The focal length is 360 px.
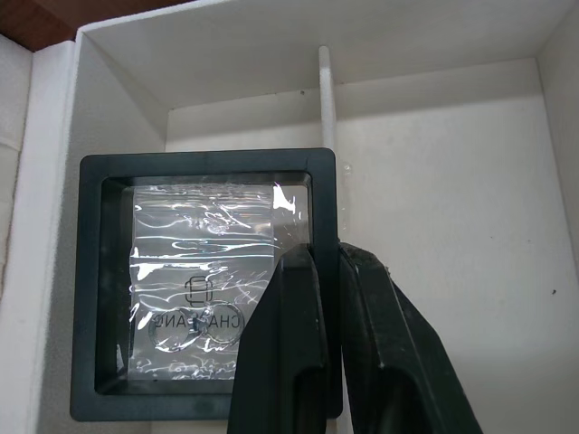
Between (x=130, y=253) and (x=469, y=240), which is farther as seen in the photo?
(x=469, y=240)

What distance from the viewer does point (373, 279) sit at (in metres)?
0.074

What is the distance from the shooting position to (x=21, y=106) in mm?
122

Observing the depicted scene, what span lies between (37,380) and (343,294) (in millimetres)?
84

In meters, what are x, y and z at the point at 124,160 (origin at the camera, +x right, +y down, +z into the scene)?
(-0.044, -0.015, 0.097)

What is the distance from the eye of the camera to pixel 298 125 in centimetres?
14.3

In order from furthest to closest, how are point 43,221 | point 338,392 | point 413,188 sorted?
point 413,188
point 43,221
point 338,392

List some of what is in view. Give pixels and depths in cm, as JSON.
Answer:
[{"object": "black display case", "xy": [198, 272], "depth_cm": 9.6}]

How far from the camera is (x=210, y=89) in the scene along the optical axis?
14.6 cm

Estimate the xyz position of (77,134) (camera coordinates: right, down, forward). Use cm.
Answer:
(-6.8, -2.6, 11.4)

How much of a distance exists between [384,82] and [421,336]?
11.1cm

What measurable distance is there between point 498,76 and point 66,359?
0.579 feet

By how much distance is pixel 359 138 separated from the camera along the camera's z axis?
140 mm

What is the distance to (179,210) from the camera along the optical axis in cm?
9.9

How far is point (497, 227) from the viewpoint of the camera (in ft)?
0.414

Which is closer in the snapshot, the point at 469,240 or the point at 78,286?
the point at 78,286

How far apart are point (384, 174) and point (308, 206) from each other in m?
0.049

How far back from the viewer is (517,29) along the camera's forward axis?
0.116 m
